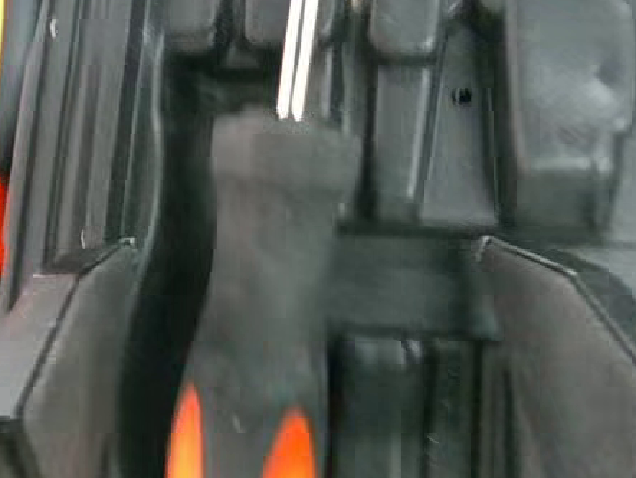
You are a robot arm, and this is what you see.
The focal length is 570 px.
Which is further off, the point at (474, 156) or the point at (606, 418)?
The point at (474, 156)
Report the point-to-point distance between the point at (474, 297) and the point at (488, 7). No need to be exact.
2 in
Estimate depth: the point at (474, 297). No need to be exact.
4 in
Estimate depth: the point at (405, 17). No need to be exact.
4 in
